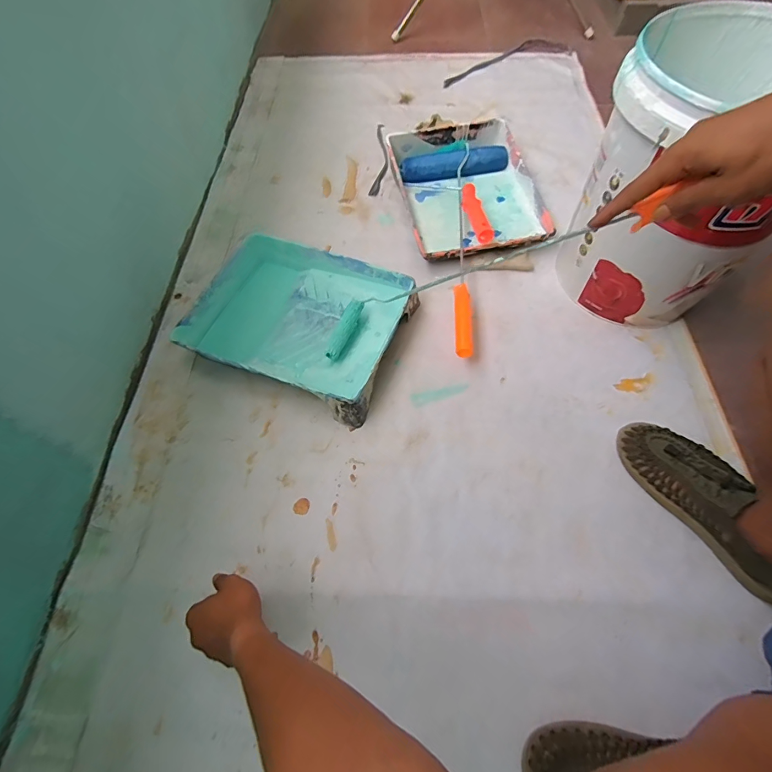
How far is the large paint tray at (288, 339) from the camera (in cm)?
73.6
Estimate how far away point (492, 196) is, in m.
0.85
